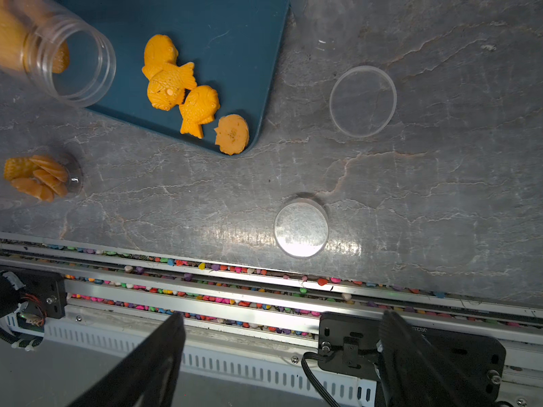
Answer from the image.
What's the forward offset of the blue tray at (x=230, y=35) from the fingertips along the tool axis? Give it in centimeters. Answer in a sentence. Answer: Depth-wise, along the approach, the blue tray at (x=230, y=35) lies in front of the fingers by 24.0 centimeters.
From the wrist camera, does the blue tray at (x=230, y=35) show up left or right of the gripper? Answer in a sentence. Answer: To center on the blue tray at (x=230, y=35), the arm must translate left.
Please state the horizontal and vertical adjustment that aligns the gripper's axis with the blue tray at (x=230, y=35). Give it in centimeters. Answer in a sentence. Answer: The alignment correction needed for the blue tray at (x=230, y=35) in the gripper frame is 6.1 centimeters left and 12.6 centimeters up.
